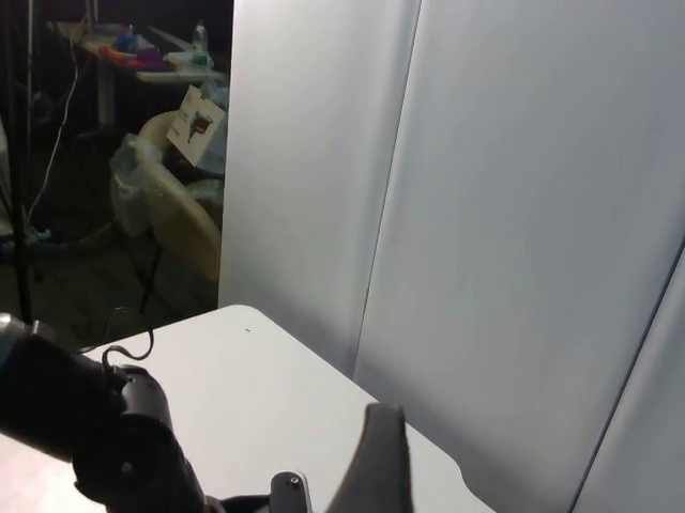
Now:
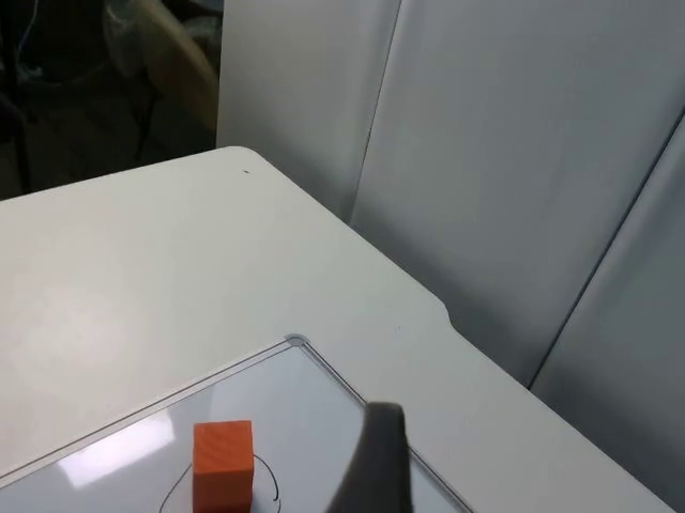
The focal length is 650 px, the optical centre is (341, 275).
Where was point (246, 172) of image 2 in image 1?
[248, 331]
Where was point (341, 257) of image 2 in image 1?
[347, 415]
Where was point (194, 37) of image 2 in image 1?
[197, 199]
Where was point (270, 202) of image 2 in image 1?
[272, 360]
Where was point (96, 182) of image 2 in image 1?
[99, 350]
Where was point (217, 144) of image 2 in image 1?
[219, 299]
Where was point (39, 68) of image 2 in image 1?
[47, 231]
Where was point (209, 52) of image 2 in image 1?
[212, 212]
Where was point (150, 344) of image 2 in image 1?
out of view
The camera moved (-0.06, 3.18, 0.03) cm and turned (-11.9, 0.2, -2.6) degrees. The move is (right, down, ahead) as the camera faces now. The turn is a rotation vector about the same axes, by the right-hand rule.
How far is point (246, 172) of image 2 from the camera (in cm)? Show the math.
In image 1: (248, 331)
Lens distortion: small
Corrected for the turn = (248, 331) rotated by (11.9, -0.2, 2.6) degrees = (246, 191)
Disparity in y = 191 - 172 = 19 px
Pixels from centre = 191 - 275 = -84 px
Depth = (focal length · move down - pixels from centre · move ahead) / disparity = (650 · 3.18 - (-84) · 0.03) / 19 = (2067 - (-2.52)) / 19 = 2069.52 / 19 = 108.9 cm
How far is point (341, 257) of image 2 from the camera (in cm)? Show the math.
In image 1: (347, 415)
Lens distortion: small
Corrected for the turn = (347, 415) rotated by (11.9, -0.2, 2.6) degrees = (341, 278)
Disparity in y = 278 - 257 = 21 px
Pixels from centre = 278 - 275 = 3 px
Depth = (focal length · move down - pixels from centre · move ahead) / disparity = (650 · 3.18 - 3 · 0.03) / 21 = (2067 - 0.09) / 21 = 2066.91 / 21 = 98.4 cm
